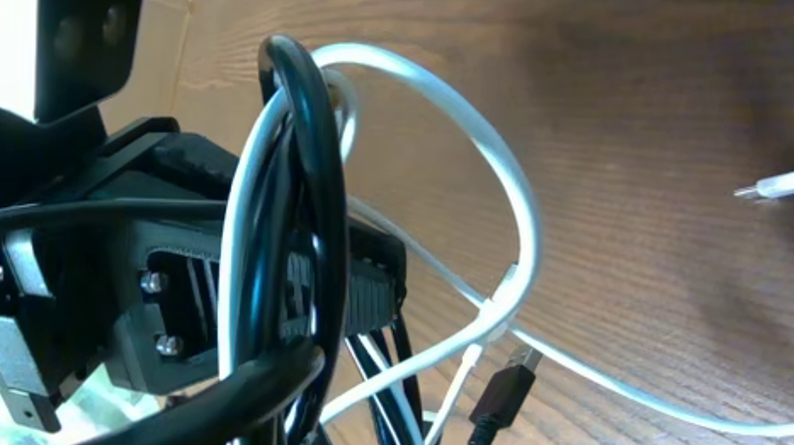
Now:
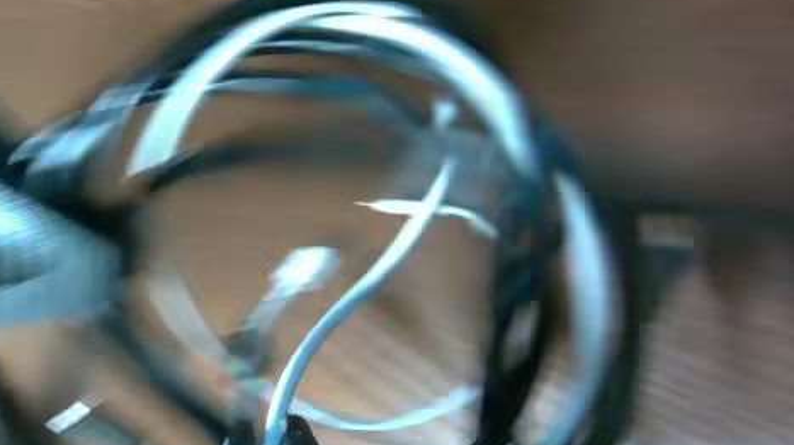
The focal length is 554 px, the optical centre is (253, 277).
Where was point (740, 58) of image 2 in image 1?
out of view
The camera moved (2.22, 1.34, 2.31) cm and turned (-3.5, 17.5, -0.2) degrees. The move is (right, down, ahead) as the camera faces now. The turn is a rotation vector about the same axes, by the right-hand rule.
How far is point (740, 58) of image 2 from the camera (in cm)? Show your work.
Same point in image 1: out of view, so can't triangulate
Estimated depth ≈ 15.1 cm
